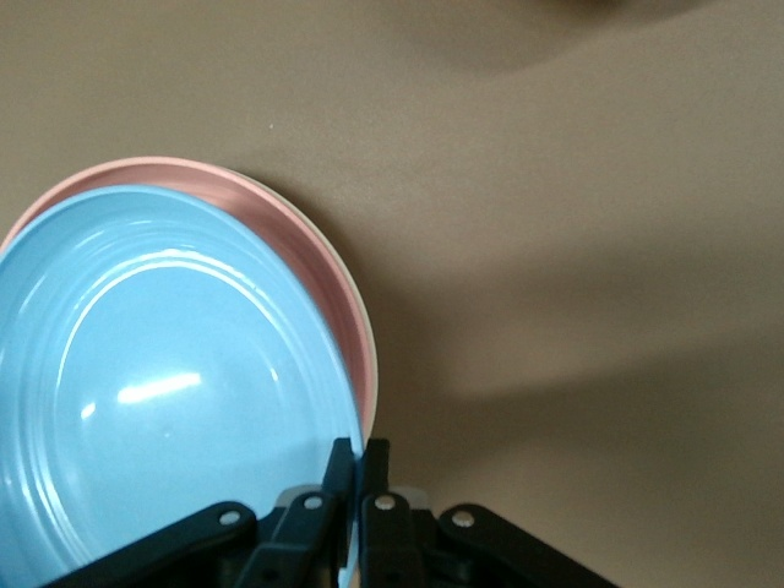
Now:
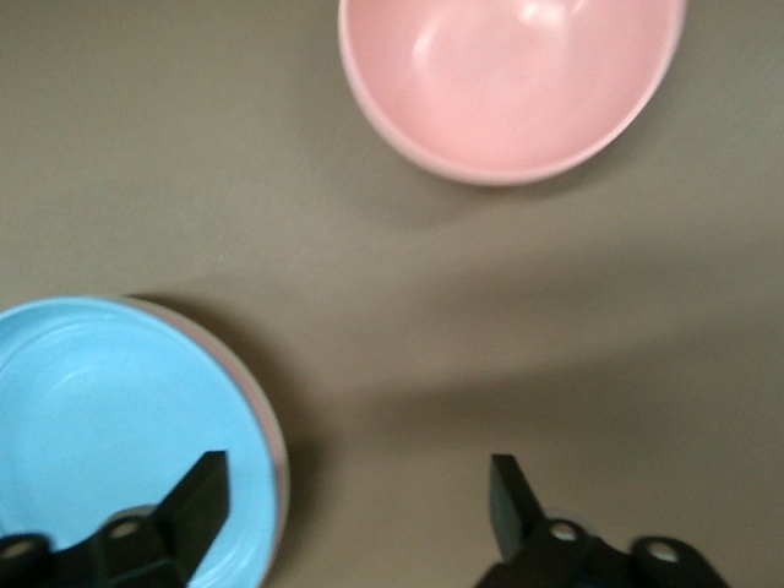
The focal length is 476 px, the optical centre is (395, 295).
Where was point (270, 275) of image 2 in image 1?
[329, 140]
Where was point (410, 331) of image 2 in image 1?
[495, 195]
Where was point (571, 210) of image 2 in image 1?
[695, 28]
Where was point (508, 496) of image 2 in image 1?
on the gripper
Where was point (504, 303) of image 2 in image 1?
[608, 153]
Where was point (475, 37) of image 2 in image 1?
out of view
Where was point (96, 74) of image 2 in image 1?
out of view
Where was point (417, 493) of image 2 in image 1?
[505, 390]
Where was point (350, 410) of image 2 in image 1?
[426, 295]
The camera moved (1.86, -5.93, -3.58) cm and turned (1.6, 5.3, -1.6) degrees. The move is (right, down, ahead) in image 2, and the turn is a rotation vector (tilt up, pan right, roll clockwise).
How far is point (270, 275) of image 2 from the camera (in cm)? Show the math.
Match in image 1: (329, 140)
Lens distortion: small
Corrected for the turn = (329, 140) rotated by (-1.6, -5.3, 1.6) degrees = (288, 150)
Parallax in y = 150 - 275 = -125 px
Pixels from centre = 150 - 295 = -145 px
Depth = (focal length · move down - pixels from centre · move ahead) / parallax = (476 · (-5.93) - (-145) · (-3.58)) / (-125) = (-2822.68 - 519.1) / (-125) = -3341.78 / (-125) = 26.7 cm
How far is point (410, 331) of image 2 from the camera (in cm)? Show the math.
Match in image 1: (495, 195)
Lens distortion: small
Corrected for the turn = (495, 195) rotated by (-1.6, -5.3, 1.6) degrees = (452, 212)
Parallax in y = 212 - 331 = -119 px
Pixels from centre = 212 - 295 = -83 px
Depth = (focal length · move down - pixels from centre · move ahead) / parallax = (476 · (-5.93) - (-83) · (-3.58)) / (-119) = (-2822.68 - 297.14) / (-119) = -3119.82 / (-119) = 26.2 cm
